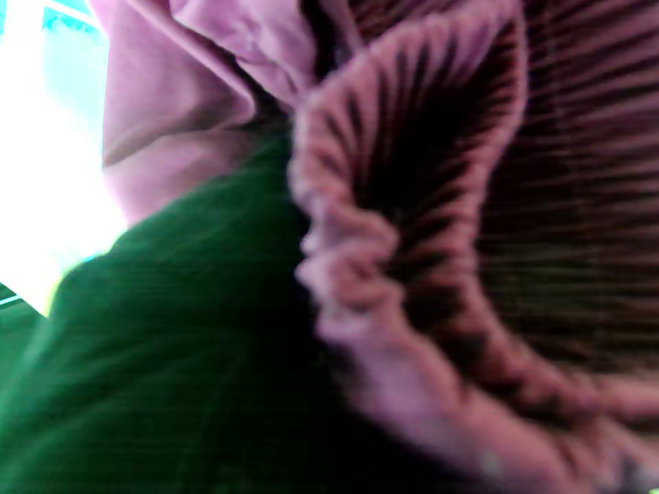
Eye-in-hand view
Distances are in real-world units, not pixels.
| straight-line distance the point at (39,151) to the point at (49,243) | 16.2 cm |
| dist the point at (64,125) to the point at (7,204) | 20.1 cm |
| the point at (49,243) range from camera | 69.1 cm |
